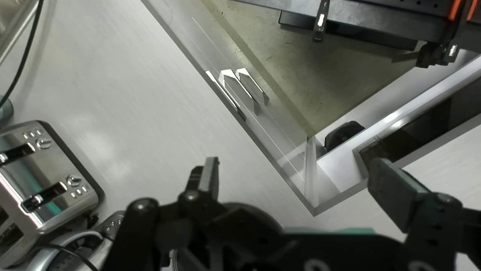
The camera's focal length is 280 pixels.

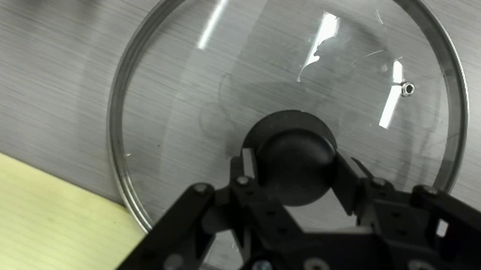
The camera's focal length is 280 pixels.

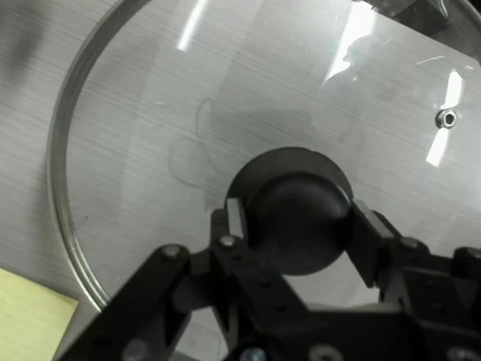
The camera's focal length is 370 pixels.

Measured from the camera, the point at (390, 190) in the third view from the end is 5.5 inches away.
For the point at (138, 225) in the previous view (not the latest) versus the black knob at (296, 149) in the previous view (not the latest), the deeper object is the point at (138, 225) in the previous view (not the latest).
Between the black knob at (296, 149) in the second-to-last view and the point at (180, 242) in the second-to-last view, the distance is 3.3 inches.
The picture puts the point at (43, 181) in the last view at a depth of 10.7 inches.
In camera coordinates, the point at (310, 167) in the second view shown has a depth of 6.0 inches.
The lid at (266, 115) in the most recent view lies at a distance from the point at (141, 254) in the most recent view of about 5.7 inches.
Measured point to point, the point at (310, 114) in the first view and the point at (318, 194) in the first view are 32.5 inches apart.
